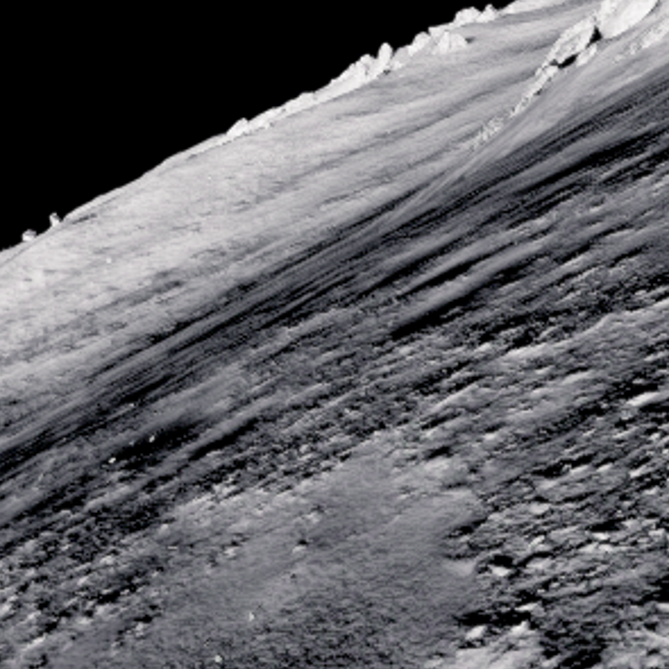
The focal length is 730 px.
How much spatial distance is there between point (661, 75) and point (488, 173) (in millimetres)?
2370

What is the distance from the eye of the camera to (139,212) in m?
77.8

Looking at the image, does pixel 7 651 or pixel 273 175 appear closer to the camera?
pixel 7 651

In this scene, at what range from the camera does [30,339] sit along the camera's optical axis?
55731 mm

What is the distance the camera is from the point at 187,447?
4395 millimetres

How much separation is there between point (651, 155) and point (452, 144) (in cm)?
4300

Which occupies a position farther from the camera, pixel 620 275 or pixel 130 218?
pixel 130 218

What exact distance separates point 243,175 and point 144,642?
72.6 metres

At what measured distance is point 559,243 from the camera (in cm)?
410

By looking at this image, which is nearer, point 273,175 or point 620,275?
point 620,275

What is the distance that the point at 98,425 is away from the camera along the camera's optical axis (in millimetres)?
8302

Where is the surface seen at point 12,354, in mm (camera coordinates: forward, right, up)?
(53654, -23161, -1720)

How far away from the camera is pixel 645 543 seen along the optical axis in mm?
1303

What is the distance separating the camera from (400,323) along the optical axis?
14.5ft

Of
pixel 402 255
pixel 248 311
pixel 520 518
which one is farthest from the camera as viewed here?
pixel 248 311

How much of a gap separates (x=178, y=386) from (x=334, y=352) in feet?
10.7

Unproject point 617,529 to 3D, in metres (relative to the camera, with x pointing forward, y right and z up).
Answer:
(1.39, 0.56, -0.39)

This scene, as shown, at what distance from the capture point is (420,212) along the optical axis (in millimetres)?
10700

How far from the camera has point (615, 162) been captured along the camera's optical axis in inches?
214

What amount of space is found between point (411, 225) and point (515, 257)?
508 cm

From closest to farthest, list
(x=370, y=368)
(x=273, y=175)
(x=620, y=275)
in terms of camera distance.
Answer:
(x=620, y=275)
(x=370, y=368)
(x=273, y=175)

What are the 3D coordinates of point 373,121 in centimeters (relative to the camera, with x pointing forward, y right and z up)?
(7344, 392, 2048)

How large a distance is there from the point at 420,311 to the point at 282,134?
79.7 m
